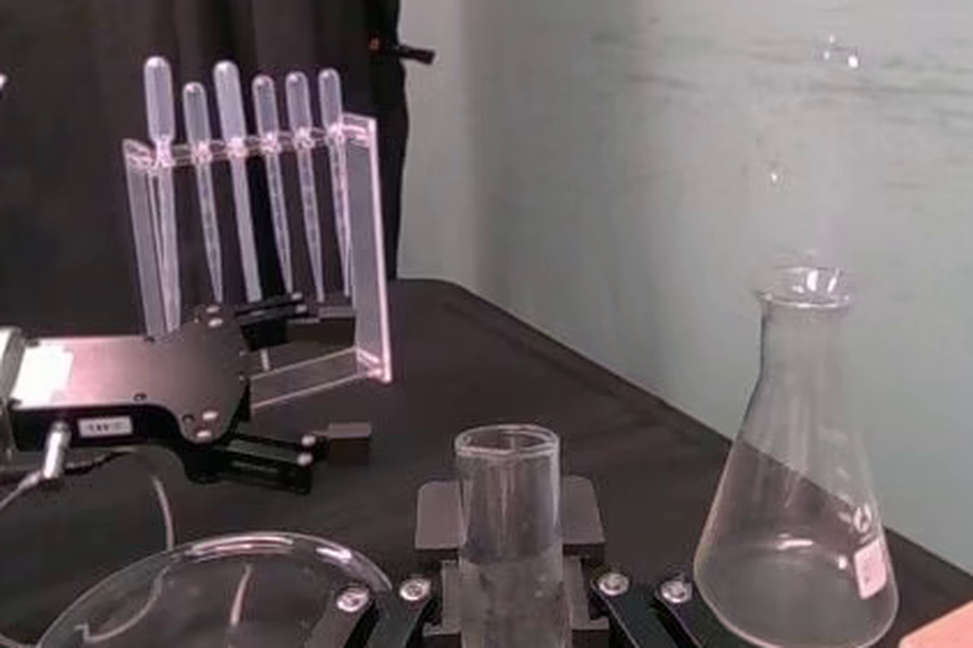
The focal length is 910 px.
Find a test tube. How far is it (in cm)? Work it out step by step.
Location: (508, 543)
Opposite edges: (458, 561), (564, 557)
Apparent span = √((564 - 458)² + (561 - 557)²) = 106 px
Real span ≈ 1.7 cm
Distance from the camera = focal length · real span / apparent span = 910 · 1.7 / 106 = 14.6 cm
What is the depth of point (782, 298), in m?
0.36
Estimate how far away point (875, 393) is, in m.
0.76
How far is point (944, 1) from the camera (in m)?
0.65
